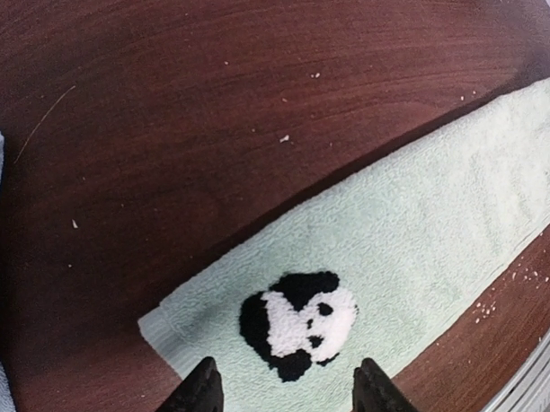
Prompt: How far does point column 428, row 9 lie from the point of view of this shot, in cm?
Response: Roughly 20.6 centimeters.

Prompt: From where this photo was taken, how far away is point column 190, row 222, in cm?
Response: Depth: 14.8 centimeters.

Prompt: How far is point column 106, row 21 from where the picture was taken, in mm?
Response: I'd say 142 millimeters.

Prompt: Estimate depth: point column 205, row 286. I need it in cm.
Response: That's 14.4 centimeters.

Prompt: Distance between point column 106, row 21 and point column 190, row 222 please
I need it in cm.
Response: Roughly 13.5 centimeters.

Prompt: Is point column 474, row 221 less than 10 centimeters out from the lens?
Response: nope

